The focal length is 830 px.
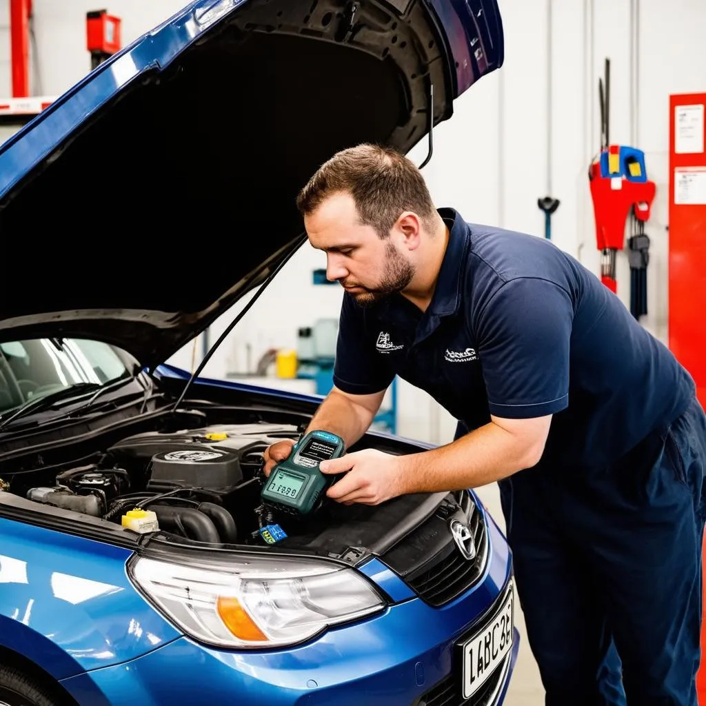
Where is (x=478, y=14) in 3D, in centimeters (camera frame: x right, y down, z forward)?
(25, -68, 167)

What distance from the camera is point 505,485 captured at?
6.28 feet

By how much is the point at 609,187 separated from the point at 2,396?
12.7ft

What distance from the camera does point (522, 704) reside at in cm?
225

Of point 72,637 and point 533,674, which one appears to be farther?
point 533,674

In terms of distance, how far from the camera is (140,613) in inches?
50.8

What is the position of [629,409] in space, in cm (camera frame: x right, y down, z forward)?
(55, 11, 165)

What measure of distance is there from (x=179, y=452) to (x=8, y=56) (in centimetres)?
485

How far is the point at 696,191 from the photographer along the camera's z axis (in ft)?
14.0

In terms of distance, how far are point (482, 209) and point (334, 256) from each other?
393 cm

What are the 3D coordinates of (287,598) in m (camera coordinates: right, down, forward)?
(-0.11, 0.40, 1.36)

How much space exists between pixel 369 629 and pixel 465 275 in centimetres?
66

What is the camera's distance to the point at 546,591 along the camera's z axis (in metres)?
1.88

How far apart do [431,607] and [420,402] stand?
3.97 meters

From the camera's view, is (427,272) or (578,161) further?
(578,161)

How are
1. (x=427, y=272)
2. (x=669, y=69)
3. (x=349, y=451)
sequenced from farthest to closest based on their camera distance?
(x=669, y=69)
(x=349, y=451)
(x=427, y=272)

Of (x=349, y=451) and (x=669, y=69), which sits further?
(x=669, y=69)

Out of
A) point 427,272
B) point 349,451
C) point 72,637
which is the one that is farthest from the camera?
point 349,451

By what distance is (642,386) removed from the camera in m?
1.66

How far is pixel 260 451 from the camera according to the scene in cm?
199

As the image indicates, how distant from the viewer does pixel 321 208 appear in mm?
1477

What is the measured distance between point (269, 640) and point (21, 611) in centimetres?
40

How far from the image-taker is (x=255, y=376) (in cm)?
554
